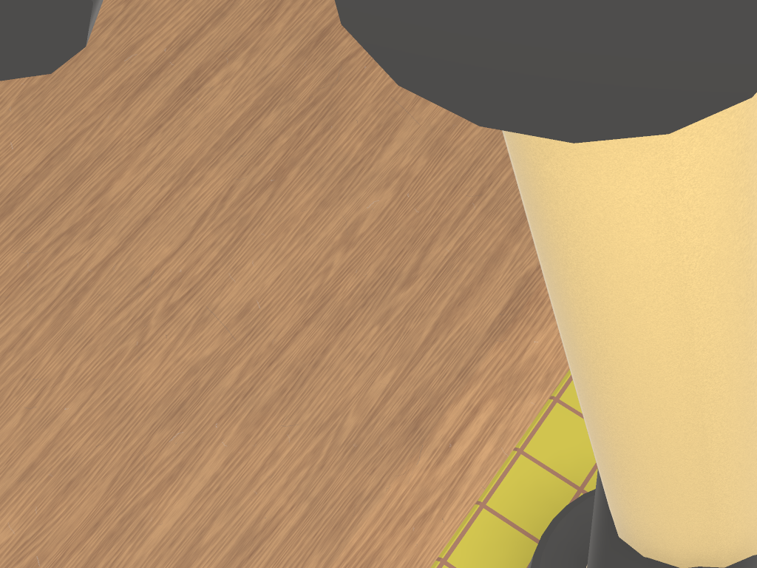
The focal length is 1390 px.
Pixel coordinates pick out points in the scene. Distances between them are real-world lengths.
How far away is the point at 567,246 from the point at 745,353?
0.276 feet

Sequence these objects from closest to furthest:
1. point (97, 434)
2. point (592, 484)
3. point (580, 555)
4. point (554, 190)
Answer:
1. point (554, 190)
2. point (580, 555)
3. point (592, 484)
4. point (97, 434)

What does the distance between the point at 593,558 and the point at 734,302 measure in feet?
0.757

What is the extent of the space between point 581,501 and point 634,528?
0.176 m

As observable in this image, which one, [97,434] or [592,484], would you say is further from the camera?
[97,434]

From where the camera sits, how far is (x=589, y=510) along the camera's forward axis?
731mm

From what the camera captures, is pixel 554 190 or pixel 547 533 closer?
pixel 554 190

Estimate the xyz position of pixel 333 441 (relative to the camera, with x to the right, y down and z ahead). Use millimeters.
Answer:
(-50, 174, 1536)

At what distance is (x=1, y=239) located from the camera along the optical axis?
5.401 ft

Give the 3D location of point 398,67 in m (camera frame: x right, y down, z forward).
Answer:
(0.004, -0.047, 0.306)

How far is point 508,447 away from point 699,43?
1284 millimetres

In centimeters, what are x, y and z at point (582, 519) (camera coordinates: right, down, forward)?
(10.6, 12.3, 72.8)

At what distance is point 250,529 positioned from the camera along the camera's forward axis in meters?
1.481

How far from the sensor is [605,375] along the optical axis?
449 millimetres

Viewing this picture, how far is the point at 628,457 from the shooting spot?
0.497 metres

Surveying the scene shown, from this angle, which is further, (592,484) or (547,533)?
(592,484)

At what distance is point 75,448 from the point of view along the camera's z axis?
1.518 metres

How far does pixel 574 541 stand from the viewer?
0.722m

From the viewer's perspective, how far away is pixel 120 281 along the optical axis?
162.6cm

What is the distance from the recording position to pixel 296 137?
1741 mm

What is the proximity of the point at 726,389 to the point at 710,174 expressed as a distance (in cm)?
11.5

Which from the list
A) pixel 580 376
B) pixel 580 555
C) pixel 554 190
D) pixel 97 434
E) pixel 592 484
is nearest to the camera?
pixel 554 190

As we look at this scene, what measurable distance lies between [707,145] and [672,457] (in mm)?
168
